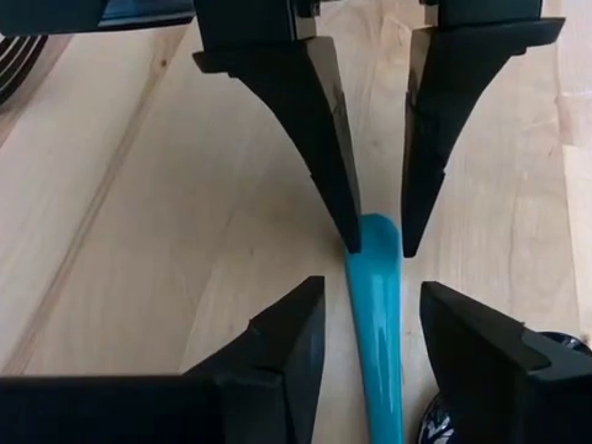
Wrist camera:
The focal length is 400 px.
Tell the distance of the fingers tips to the handle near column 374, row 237. (in inches) Just the number.
1.6

